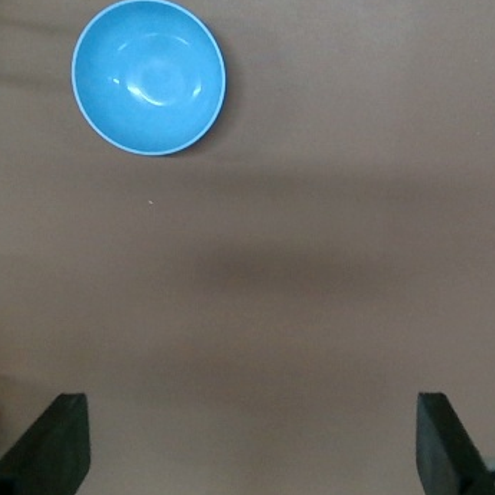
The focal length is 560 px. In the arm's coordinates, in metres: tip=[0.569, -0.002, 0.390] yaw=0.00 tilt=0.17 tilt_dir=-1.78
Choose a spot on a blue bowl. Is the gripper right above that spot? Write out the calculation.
Blue bowl: at (147, 62)
Where the gripper would land: (293, 156)
Gap right in the image ≈ -0.135 m
Gap up in the image ≈ 0.093 m
Image right, in the arm's axes = (cos(yaw), sin(yaw)) = (cos(0.00), sin(0.00)) = (1.000, 0.000)
Image up, in the arm's axes = (-sin(yaw), cos(yaw)) = (0.000, 1.000)
Move = gap right * image right + gap up * image up = -0.135 * (1.000, 0.000) + 0.093 * (0.000, 1.000) = (-0.135, 0.093) m
Goal = tip + move = (0.569, -0.002) + (-0.135, 0.093) = (0.434, 0.091) m
Length of the move = sqrt((-0.135)^2 + 0.093^2) = 0.164 m
Lined up (within 0.02 m)? 0.164 >= 0.02, so no
